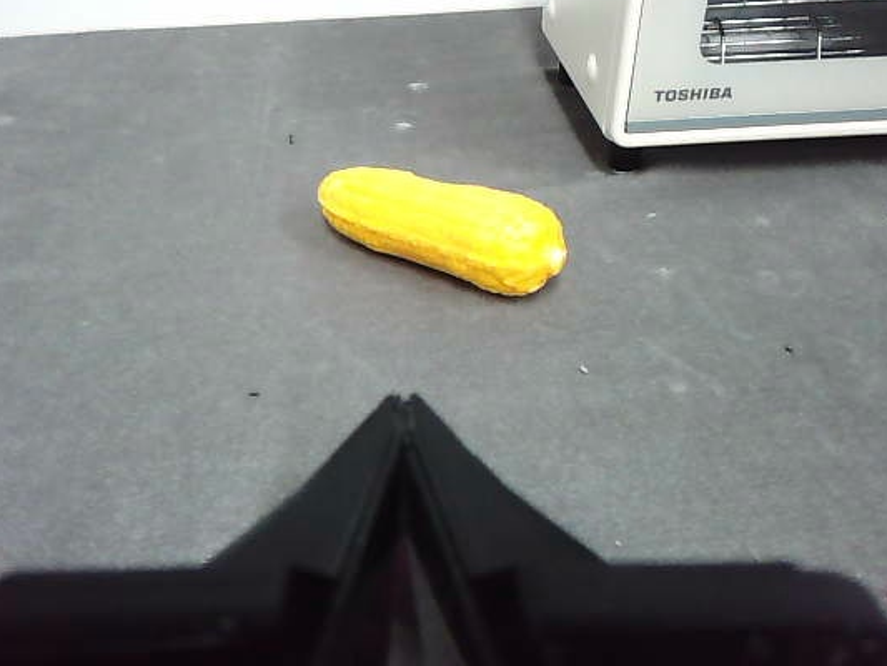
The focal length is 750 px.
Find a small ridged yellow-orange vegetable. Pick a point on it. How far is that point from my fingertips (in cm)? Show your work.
Where the fingertips would meet: at (407, 449), depth ≈ 12.3 cm
Small ridged yellow-orange vegetable: at (498, 240), depth ≈ 32.7 cm
Ahead = object depth - fingertip depth = 32.7 - 12.3 = 20.4 cm
Right of the fingertips ≈ 4.1 cm
Down from the fingertips ≈ -4.1 cm
Distance = sqrt(ahead^2 + right^2 + down^2) = sqrt(20.4^2 + 4.1^2 + (-4.1)^2) = 21.2 cm
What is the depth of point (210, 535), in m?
0.25
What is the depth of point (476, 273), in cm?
33.7
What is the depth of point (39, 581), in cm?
5.7
